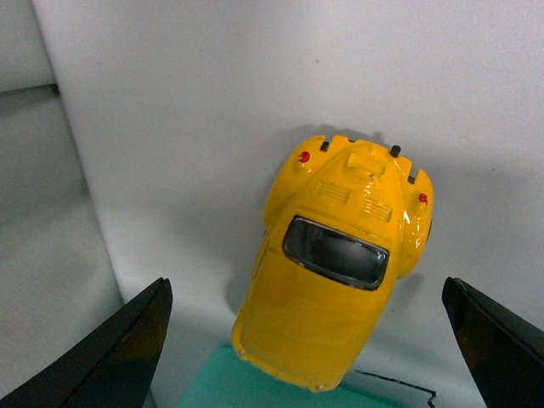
Query: Quick one: depth of the car located at (336, 272)? In mm, please. Roughly is fine.
Result: 84mm.
Query: How far is the car located at (336, 272) displaced sideways from the gripper fingers? In mm, please. Roughly is fine.
Result: 7mm to the right.
Query: Up or down, going by the wrist camera, to point the end effector at the car located at (336, 272)?
Result: Up.
